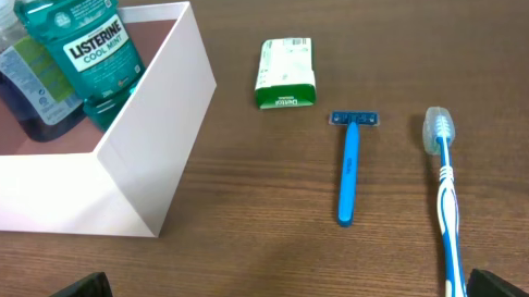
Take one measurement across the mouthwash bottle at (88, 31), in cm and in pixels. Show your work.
Physical size: about 6.5 cm
Opposite edges: (53, 57), (117, 11)
Size in pixels = sqrt((117 - 53)^2 + (57 - 11)^2) = 79 px
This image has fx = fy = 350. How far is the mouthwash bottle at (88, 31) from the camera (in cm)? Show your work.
Distance = focal length * physical size / size in pixels = 350 * 6.5 / 79 = 28.8 cm
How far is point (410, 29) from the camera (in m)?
0.412
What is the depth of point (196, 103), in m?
0.334
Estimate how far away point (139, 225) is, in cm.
25.0
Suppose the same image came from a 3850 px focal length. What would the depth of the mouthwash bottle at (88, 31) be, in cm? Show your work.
Distance = focal length * physical size / size in pixels = 3850 * 6.5 / 79 = 316.8 cm
